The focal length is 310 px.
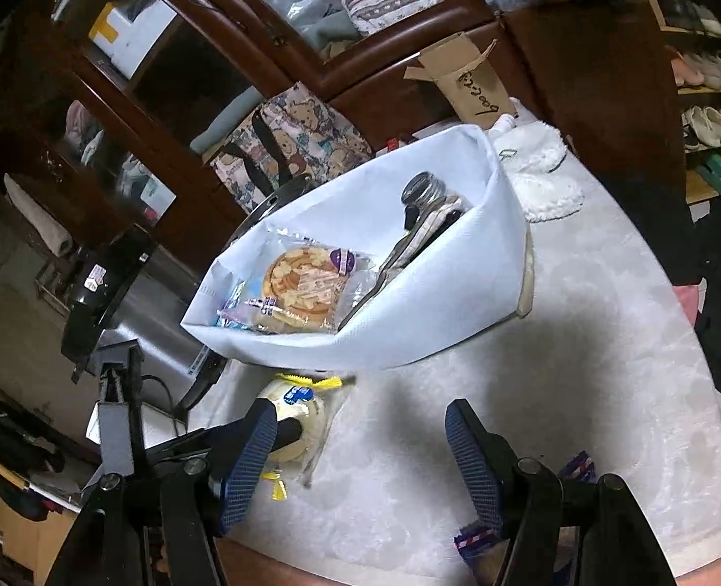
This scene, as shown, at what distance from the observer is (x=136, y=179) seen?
773mm

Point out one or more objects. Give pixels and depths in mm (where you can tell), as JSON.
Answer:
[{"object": "bear-print bag", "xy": [289, 137], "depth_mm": 475}, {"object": "bin", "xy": [446, 305], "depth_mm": 164}, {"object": "purple snack packet", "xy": [574, 473]}, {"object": "glass jar", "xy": [421, 191]}, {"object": "bun", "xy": [313, 424], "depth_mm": 228}, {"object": "packaged pastry", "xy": [304, 280], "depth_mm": 281}]

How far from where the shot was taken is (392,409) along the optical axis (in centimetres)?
21.1

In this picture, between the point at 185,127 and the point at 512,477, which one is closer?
the point at 512,477

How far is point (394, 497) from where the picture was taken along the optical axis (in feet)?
0.542

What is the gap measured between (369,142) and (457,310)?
529mm

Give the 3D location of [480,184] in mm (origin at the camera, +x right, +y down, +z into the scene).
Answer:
(97, -90, 231)

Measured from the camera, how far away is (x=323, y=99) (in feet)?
1.741

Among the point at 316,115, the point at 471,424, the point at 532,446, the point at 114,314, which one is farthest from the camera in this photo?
the point at 316,115

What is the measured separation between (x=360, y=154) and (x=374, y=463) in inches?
19.71

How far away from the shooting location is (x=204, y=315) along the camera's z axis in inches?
13.34

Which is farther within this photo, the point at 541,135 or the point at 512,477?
the point at 541,135

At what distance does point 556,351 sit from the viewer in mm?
164

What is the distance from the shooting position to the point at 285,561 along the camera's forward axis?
167mm

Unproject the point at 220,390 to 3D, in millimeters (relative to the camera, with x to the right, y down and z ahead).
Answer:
(-192, 129, 381)

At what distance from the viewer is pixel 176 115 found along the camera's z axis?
0.584m

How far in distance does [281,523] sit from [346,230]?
0.273m

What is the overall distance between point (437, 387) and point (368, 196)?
0.173 meters
